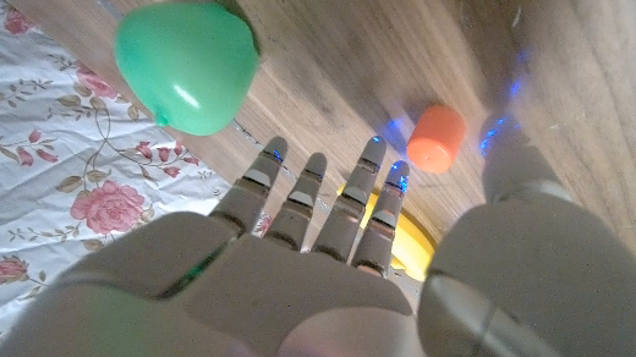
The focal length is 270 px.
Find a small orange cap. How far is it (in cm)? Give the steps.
Position in the image: (434, 139)
Edge pixels: (415, 128), (459, 150)
Size in pixels = √((459 - 415)² + (150 - 128)²) = 49 px
Actual size ≈ 2.6 cm
Depth = focal length × actual size / size in pixels = 270 × 2.6 / 49 = 14.3 cm
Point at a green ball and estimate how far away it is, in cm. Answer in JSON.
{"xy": [188, 64], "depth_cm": 14.8}
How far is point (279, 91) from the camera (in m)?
0.218
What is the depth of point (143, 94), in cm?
15.8
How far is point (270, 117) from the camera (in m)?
0.259
